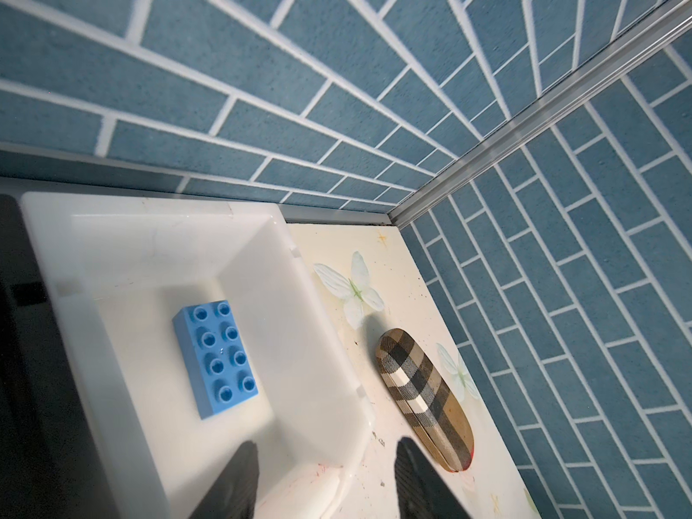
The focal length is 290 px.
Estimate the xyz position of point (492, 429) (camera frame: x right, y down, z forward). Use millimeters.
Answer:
(230, 253, 461)

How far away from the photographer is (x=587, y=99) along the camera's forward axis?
0.443 m

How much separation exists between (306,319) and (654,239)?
0.496 metres

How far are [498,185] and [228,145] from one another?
1.461 feet

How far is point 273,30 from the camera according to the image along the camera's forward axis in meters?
0.175

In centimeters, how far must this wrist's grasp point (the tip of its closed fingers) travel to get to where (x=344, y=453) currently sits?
9.5

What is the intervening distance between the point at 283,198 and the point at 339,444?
0.837 feet

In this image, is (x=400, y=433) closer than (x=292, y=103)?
No

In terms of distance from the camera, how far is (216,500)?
0.063m

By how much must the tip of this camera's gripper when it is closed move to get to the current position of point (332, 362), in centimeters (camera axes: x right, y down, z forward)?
(-0.2, 0.1, 7.6)

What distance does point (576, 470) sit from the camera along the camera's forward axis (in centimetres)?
47.2

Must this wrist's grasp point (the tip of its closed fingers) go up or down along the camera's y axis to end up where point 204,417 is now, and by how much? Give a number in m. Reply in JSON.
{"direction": "down", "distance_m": 0.033}

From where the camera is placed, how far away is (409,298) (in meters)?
0.449

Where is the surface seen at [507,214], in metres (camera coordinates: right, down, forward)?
(0.265, -0.067, 0.506)

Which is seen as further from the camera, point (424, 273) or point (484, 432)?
point (424, 273)

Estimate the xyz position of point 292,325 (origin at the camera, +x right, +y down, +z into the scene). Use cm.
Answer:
(-3.5, 4.0, 18.1)

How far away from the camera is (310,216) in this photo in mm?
383

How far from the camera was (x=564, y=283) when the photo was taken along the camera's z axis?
0.470 m

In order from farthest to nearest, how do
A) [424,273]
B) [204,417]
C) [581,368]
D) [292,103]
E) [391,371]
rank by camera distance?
1. [424,273]
2. [581,368]
3. [391,371]
4. [292,103]
5. [204,417]

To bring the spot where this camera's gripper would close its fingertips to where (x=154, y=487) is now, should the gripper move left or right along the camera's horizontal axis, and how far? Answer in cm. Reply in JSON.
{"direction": "left", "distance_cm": 5.3}

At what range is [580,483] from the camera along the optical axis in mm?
470

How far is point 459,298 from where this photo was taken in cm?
55.5

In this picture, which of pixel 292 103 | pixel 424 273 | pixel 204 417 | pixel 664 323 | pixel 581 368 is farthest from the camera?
pixel 424 273

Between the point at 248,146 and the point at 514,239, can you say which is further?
the point at 514,239

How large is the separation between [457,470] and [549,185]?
1.329ft

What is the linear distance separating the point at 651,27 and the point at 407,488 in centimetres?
56.8

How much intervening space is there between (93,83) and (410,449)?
0.217m
